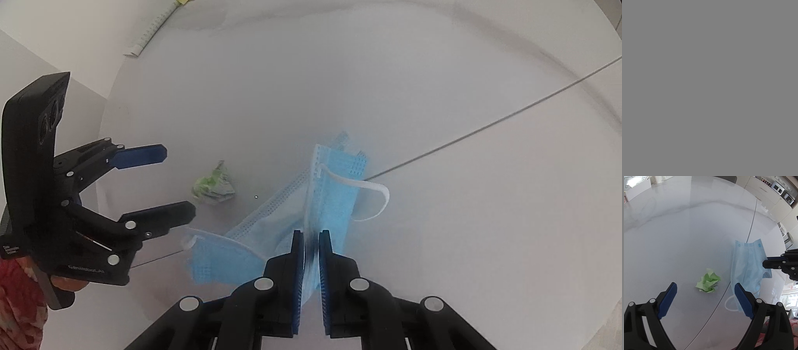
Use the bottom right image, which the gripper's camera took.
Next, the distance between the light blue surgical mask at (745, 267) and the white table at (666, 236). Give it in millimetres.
Close to 195 mm.
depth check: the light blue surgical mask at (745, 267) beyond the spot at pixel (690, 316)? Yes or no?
Yes.
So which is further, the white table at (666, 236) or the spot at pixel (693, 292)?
That's the white table at (666, 236).
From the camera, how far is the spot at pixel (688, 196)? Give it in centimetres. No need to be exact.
The spot at pixel (688, 196) sits about 24 cm away.
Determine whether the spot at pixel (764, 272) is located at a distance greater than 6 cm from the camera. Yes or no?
Yes.
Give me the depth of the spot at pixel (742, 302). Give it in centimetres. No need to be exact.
8 cm or so.
